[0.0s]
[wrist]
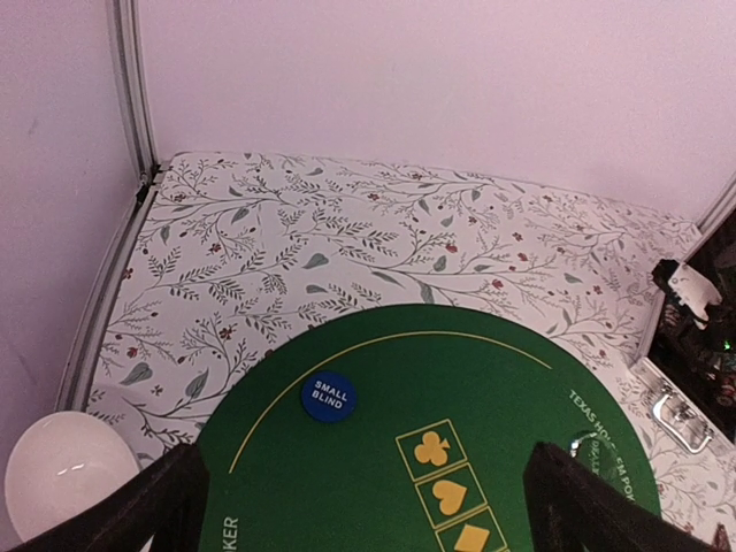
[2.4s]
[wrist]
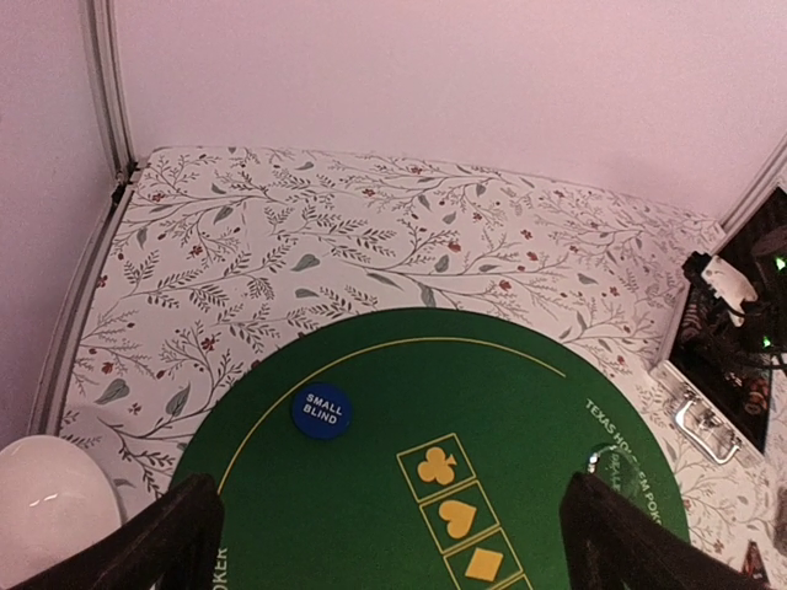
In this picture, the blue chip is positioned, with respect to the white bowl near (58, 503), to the right.
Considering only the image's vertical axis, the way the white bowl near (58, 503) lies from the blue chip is down.
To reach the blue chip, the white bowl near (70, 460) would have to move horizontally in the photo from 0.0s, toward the right.
